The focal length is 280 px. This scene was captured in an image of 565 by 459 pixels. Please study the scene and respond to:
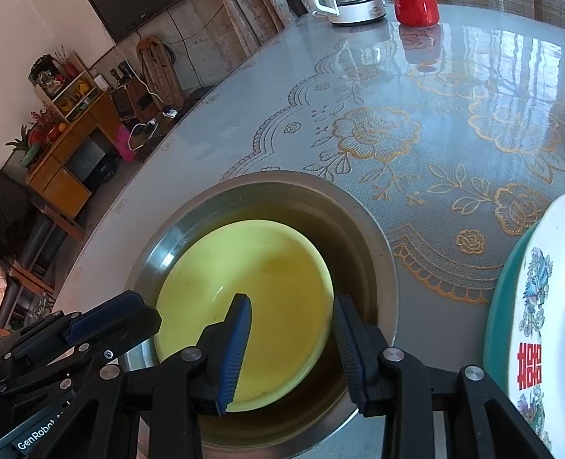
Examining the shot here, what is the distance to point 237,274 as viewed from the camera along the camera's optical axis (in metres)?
0.188

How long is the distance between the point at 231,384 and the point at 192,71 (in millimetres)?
1825

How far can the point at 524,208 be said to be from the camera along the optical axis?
151 millimetres

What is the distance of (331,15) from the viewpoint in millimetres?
464

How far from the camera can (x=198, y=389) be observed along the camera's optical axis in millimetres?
67

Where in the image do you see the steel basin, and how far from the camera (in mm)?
(369, 237), 131 mm

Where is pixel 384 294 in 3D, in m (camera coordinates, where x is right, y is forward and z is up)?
(0.044, 0.113, -0.028)

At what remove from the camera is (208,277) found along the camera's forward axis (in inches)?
7.29

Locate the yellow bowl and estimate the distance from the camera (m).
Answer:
(281,311), 0.172 m

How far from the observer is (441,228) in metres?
0.173

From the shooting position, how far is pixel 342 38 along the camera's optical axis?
433mm

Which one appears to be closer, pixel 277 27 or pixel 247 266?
pixel 247 266

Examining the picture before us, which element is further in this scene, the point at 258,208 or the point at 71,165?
the point at 71,165

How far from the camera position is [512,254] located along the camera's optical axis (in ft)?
0.419

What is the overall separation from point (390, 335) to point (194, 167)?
29.9 cm

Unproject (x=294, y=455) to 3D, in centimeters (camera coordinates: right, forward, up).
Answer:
(0.4, 8.5, -9.1)

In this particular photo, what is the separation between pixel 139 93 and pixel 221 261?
7.044 ft

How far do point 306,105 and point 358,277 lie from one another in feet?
0.842

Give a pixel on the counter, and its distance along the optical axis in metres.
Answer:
(433, 101), 0.249 metres

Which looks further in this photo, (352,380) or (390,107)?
(390,107)
